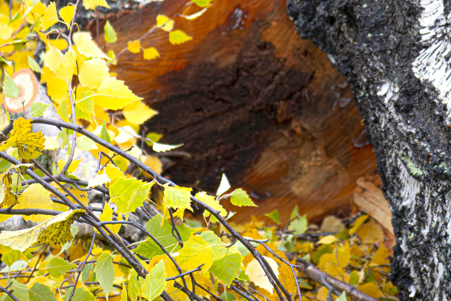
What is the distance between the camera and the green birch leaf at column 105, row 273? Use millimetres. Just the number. 654
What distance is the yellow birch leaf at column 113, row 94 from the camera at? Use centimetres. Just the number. 71.4
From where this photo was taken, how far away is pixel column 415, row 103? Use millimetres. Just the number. 810
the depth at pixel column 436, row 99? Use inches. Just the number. 30.6
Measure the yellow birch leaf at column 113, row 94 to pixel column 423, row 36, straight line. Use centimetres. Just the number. 36.8
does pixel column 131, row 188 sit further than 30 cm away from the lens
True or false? True
